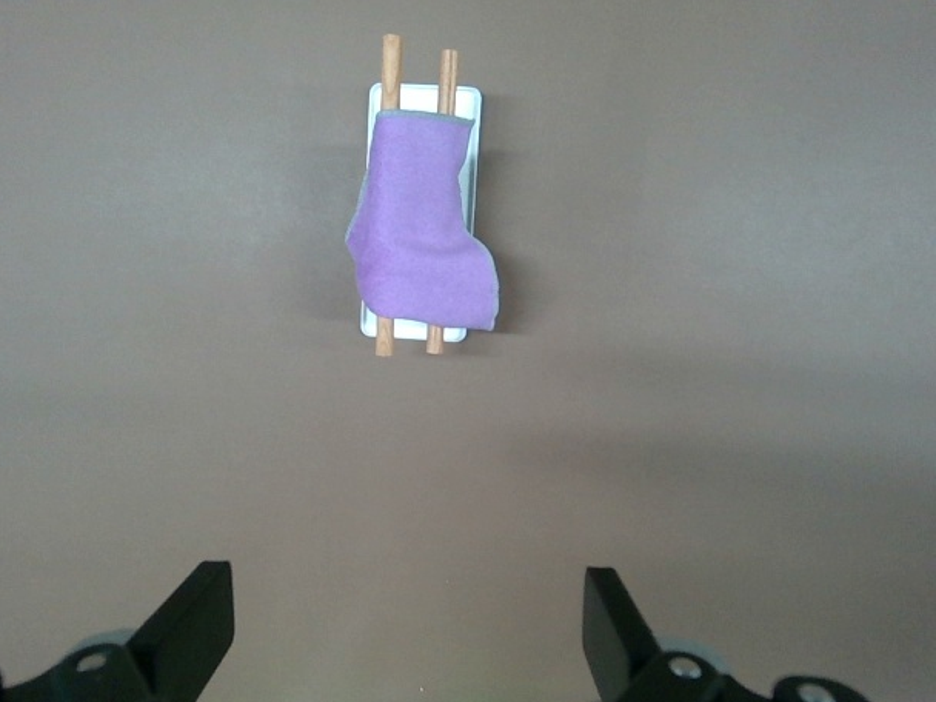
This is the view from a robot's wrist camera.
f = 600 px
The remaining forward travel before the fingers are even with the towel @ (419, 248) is 31.7 cm.
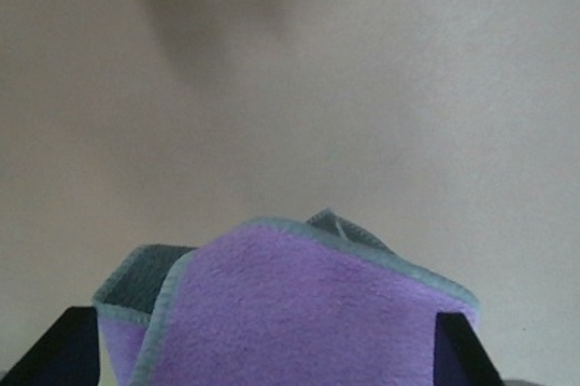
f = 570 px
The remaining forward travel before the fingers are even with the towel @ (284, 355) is 2.0 cm.
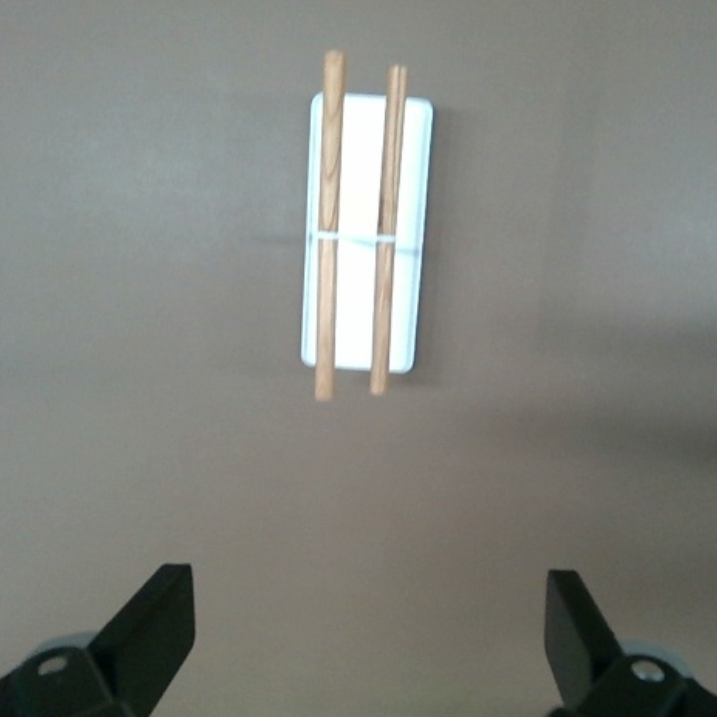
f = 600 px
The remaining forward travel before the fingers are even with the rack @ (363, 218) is 39.2 cm.
